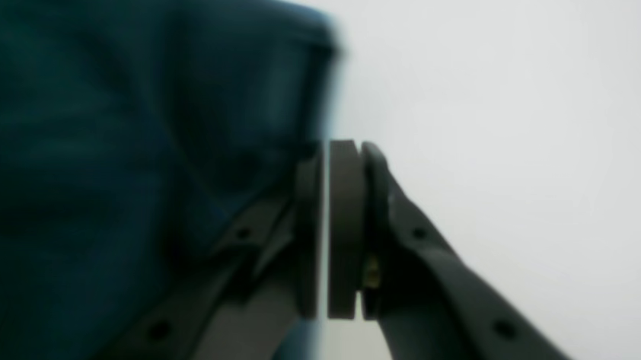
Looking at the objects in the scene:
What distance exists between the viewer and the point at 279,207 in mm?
95

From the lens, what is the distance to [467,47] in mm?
133

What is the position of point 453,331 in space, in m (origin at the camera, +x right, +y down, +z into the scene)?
(0.021, 0.024, 0.064)

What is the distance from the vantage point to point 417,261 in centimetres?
7.7

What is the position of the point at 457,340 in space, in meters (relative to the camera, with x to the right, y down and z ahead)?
(0.021, 0.025, 0.063)

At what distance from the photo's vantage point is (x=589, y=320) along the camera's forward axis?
12.0cm

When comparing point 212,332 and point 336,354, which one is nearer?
point 212,332

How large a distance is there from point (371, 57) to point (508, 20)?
4.5 centimetres

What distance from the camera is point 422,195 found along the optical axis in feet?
0.42

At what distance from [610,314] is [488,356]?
0.09m

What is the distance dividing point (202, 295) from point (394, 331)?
0.147ft

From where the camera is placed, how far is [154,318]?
2.57 inches

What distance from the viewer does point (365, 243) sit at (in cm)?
9.6

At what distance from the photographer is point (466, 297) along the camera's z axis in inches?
2.63

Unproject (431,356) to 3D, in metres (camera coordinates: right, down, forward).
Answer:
(0.020, 0.032, 0.073)

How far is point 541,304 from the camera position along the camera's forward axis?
122 mm

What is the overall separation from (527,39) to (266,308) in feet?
0.38

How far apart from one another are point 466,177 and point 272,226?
6.9 centimetres

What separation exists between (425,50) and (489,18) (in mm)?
23
